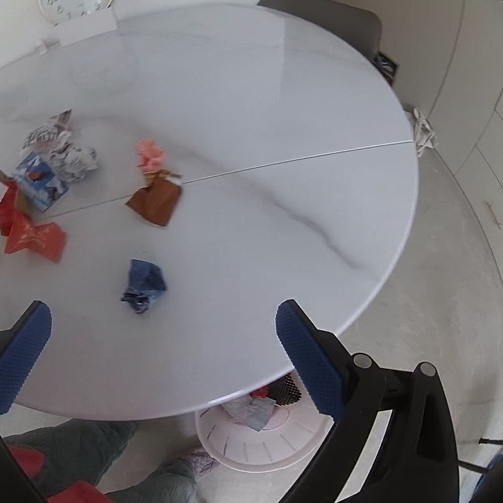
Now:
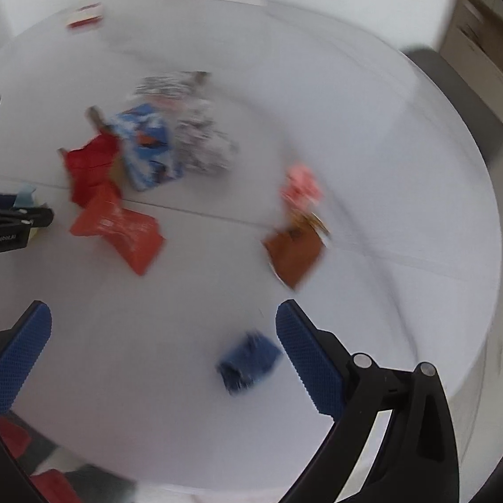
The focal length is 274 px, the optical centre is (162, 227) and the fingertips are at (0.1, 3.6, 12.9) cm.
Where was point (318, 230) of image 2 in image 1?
[168, 177]
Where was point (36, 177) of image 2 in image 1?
out of view
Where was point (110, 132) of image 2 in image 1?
[12, 180]
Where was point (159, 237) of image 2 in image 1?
[61, 233]
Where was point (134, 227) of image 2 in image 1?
[41, 232]
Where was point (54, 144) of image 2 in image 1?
out of view
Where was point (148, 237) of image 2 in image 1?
[53, 235]
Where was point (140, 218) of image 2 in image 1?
[45, 226]
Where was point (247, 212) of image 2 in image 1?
[117, 191]
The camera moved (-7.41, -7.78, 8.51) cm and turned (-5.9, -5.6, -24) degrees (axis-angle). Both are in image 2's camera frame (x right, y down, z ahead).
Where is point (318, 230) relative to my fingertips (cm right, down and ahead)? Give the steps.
In image 1: (168, 177)
Lens distortion: too large to triangulate
Depth by eye ≈ 21.5 cm
Right of the camera ≈ 13.8 cm
Down from the camera ≈ 0.2 cm
Offset = (right, down, depth) - fingertips = (13.8, 0.2, 21.5) - (0.1, 3.6, 12.9) = (13.7, -3.4, 8.6) cm
Is that point where the fingertips would close? no
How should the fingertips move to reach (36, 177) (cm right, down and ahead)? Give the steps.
In image 1: out of view, so can't triangulate
Depth by eye ≈ 28.7 cm
Right of the camera ≈ -14.5 cm
Down from the camera ≈ -5.7 cm
Offset = (right, down, depth) - fingertips = (-14.5, -5.7, 28.7) - (0.1, 3.6, 12.9) = (-14.6, -9.3, 15.8) cm
Is that point where the fingertips would close? no
